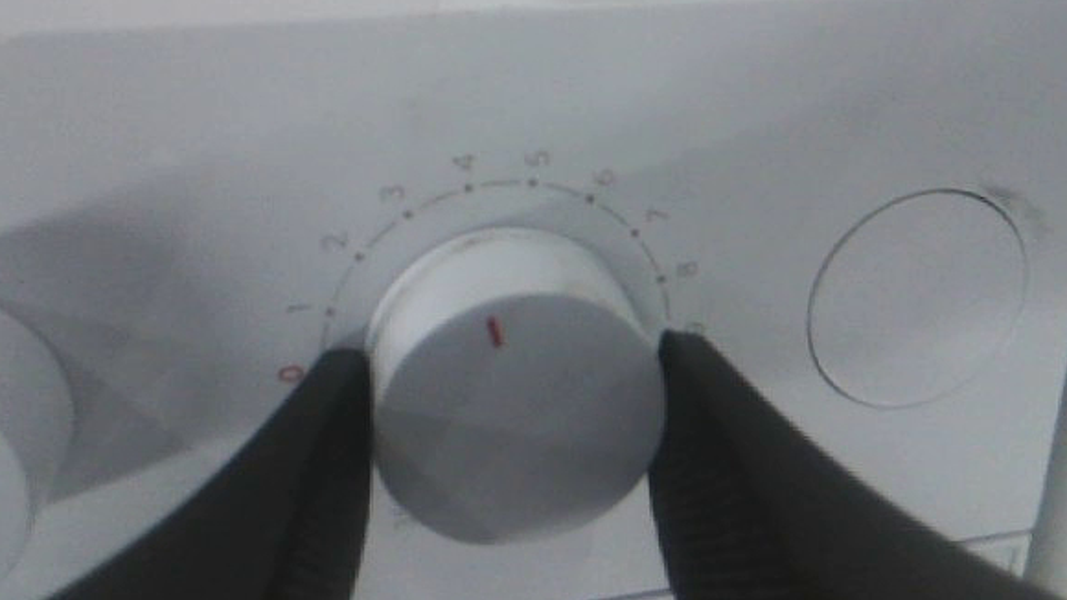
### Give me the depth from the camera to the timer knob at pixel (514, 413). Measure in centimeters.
Around 10.7 centimeters.

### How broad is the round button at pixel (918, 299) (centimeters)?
3.5 centimeters or so.

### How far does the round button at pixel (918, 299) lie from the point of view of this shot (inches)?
Around 5.2 inches.

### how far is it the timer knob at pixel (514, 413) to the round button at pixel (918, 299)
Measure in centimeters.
Somewhere around 6.4 centimeters.

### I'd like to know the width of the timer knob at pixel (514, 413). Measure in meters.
About 0.033 meters.

